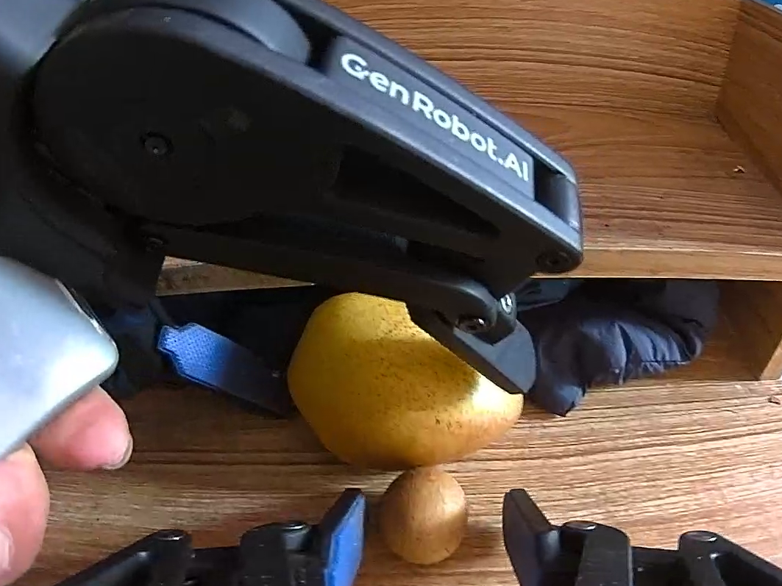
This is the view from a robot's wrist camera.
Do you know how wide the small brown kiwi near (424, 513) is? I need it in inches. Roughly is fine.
1 in

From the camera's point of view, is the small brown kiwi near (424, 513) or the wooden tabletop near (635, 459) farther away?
The wooden tabletop

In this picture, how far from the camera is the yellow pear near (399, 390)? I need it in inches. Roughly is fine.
6 in

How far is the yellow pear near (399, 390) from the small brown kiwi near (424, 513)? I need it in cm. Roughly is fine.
4 cm

